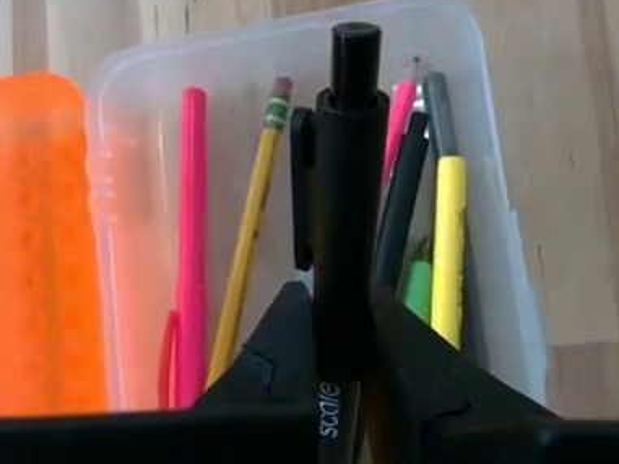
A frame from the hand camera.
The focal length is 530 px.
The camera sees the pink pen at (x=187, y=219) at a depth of 19.6 cm.
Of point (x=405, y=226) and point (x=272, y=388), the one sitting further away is point (x=405, y=226).
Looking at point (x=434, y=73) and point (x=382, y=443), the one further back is point (x=434, y=73).
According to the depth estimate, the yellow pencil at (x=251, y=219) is 19.2 cm from the camera.
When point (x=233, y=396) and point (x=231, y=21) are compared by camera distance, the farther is point (x=231, y=21).
